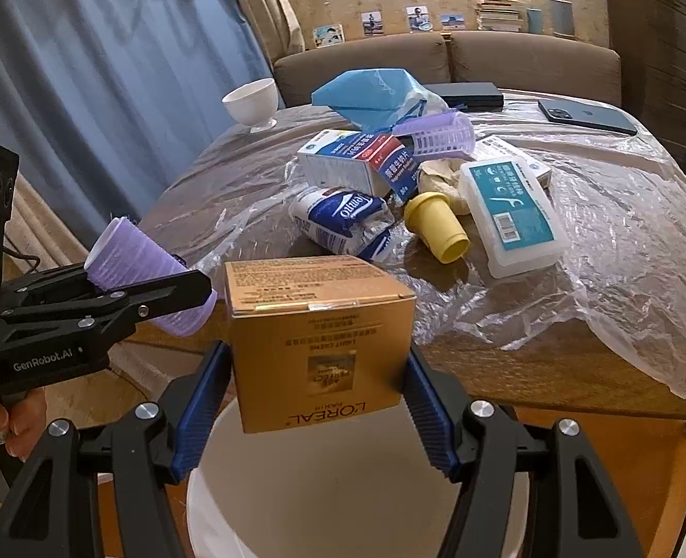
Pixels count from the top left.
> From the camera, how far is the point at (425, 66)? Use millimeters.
1139 millimeters
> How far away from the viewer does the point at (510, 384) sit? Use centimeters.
14.6 centimeters
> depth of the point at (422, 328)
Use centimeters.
18.1 centimeters
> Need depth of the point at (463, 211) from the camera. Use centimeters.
21.5 centimeters
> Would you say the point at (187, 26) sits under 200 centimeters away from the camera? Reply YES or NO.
YES
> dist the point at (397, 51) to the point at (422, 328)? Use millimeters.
1398 millimeters
